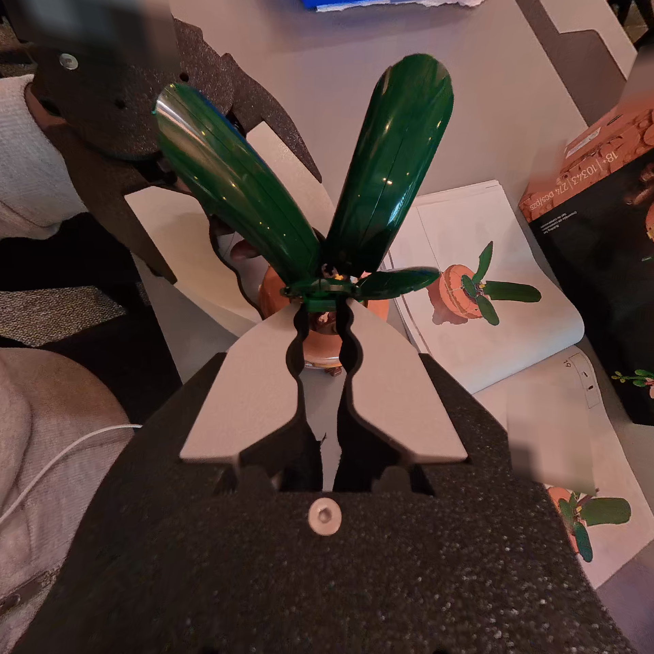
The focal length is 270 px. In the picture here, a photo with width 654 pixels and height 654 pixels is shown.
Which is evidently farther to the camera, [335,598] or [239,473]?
[239,473]

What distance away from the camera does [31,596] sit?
0.141 meters

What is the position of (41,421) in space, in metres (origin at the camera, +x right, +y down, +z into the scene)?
(-0.186, 0.062, 0.179)

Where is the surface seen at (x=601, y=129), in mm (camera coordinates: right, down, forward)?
(246, -176, 246)

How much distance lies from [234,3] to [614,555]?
2.121 ft

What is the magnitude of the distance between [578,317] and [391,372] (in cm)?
29.8

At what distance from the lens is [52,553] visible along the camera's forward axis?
0.506 ft

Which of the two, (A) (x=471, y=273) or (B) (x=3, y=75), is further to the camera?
(B) (x=3, y=75)

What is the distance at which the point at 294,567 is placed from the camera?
4.3 cm

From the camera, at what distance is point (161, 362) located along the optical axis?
31.4 centimetres

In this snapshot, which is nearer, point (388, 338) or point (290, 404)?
point (290, 404)

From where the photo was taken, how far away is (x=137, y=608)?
39 mm

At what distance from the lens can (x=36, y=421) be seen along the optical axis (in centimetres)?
17.7

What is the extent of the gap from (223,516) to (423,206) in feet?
0.994

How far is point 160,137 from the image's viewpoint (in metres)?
0.085

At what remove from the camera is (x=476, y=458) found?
2.48 inches

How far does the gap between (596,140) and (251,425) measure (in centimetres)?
36.6
